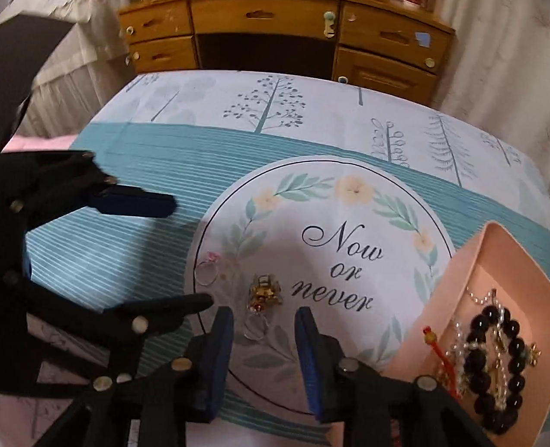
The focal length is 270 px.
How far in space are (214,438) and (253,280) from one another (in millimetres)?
104

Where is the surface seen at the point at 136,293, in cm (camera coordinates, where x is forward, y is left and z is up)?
(16.0, 9.5, -4.7)

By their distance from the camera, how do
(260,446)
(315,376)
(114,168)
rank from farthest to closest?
(114,168), (260,446), (315,376)

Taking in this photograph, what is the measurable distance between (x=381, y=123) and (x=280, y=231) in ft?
0.582

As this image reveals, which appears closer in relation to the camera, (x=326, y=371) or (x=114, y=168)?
(x=326, y=371)

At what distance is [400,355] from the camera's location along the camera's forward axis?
12.9 centimetres

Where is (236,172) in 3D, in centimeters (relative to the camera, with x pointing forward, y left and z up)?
(21.7, 3.2, 4.3)

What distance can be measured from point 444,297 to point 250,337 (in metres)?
0.121

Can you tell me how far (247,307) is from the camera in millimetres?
157

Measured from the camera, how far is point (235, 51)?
787 mm

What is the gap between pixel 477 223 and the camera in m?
0.193

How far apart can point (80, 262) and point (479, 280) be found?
322 mm

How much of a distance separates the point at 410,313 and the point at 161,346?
0.538 ft

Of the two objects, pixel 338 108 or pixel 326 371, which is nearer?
pixel 326 371

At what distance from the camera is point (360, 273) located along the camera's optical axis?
0.170m

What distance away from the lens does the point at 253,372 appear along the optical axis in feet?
0.446

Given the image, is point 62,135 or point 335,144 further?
point 62,135

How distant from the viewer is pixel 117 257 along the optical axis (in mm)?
175

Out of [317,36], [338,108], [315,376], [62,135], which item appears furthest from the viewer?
[62,135]

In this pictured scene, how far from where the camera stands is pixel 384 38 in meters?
0.605

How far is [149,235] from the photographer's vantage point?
0.605 ft

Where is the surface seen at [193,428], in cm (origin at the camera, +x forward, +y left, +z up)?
(11.5, 4.7, -11.9)

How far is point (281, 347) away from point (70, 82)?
142.1 cm
